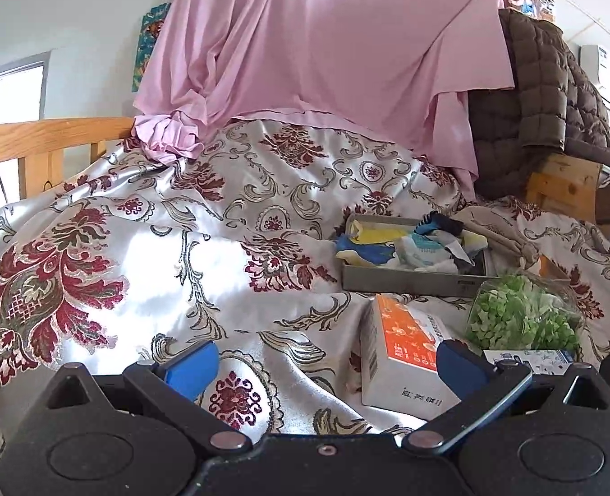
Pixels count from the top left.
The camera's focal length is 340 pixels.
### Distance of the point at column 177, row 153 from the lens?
It's 75.5 centimeters away.

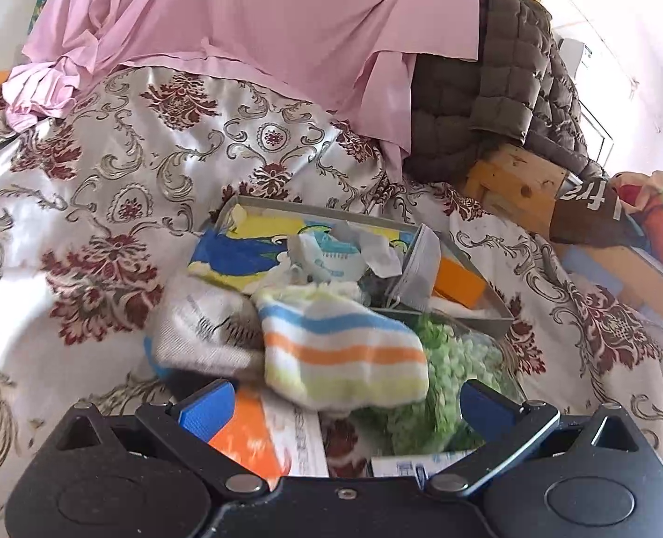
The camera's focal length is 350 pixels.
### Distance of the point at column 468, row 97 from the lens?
It's 74.6 centimeters away.

